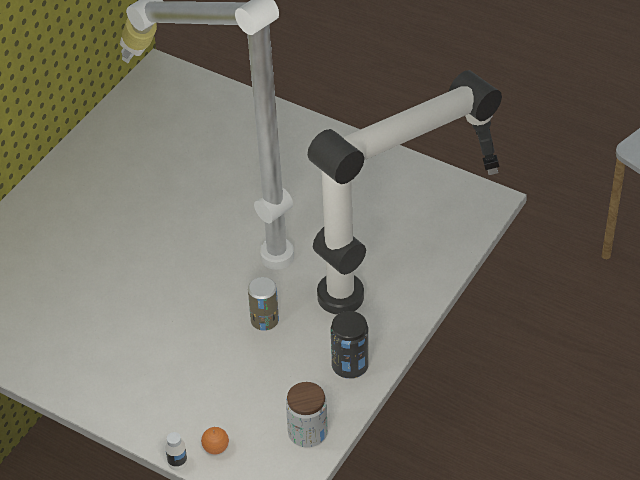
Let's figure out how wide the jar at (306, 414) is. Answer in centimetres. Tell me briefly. 8 centimeters, roughly.
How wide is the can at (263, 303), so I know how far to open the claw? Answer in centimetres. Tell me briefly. The can at (263, 303): about 6 centimeters.
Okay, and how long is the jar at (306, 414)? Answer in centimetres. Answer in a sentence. I'd say 15 centimeters.
